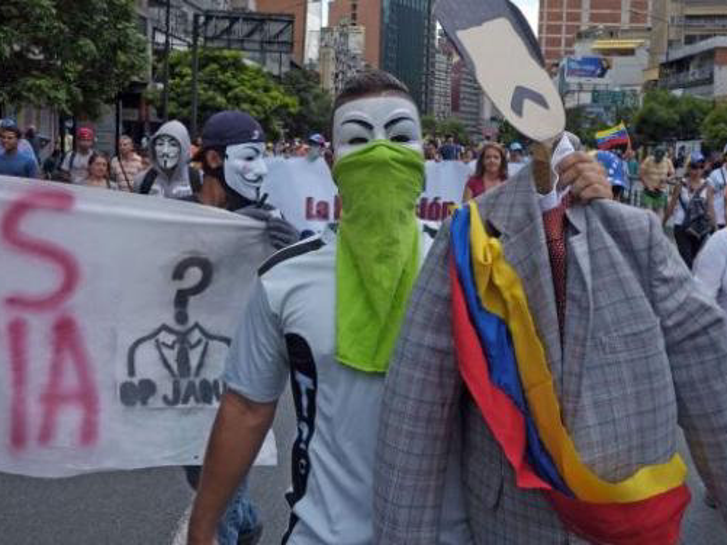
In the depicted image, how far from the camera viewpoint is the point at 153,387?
3797 mm

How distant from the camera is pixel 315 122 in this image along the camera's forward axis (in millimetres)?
75425

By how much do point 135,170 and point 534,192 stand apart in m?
10.3

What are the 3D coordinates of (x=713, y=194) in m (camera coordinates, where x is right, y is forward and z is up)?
(3.75, 12.24, 0.83)

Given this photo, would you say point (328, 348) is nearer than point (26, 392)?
Yes

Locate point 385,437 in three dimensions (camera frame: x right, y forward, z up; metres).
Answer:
(0.04, 1.95, -0.28)

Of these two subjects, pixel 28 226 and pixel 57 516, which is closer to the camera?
pixel 28 226

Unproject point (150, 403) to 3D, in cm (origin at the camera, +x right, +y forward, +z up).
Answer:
(-70, 379, -43)

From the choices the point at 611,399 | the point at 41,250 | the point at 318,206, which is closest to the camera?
the point at 611,399

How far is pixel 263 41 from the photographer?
45.1m

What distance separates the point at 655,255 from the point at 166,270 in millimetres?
2172

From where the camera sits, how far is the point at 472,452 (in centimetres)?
198

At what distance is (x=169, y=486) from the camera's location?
5751 mm

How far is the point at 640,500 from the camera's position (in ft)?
5.78

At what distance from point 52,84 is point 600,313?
63.9ft

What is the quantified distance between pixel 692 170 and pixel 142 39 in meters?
12.2

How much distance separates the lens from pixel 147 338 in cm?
375

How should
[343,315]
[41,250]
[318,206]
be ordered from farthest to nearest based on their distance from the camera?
[318,206], [41,250], [343,315]

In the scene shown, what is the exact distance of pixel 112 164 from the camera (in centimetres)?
1159

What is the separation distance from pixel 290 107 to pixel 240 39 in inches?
689

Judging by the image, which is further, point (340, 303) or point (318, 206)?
point (318, 206)

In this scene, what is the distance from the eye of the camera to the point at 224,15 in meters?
44.3

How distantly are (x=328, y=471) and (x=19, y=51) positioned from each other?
19332mm
